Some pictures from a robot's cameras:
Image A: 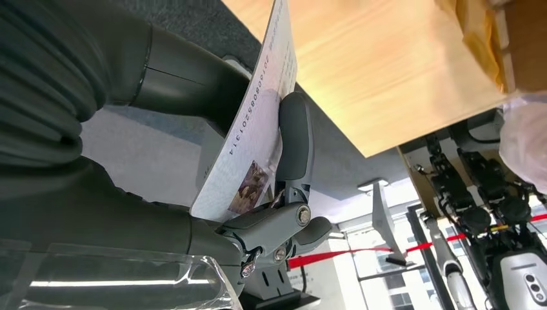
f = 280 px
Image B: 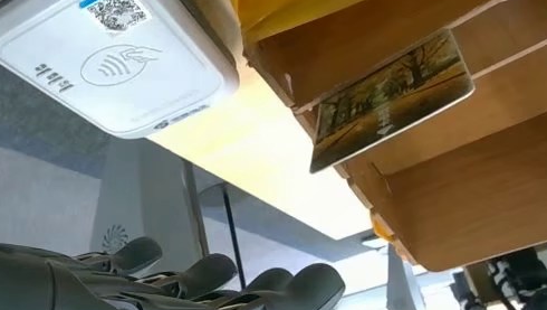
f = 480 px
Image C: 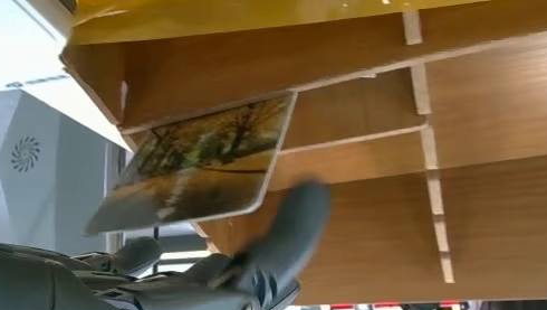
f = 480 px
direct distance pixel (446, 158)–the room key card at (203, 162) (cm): 14.7
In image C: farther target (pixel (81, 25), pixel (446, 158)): pixel (446, 158)
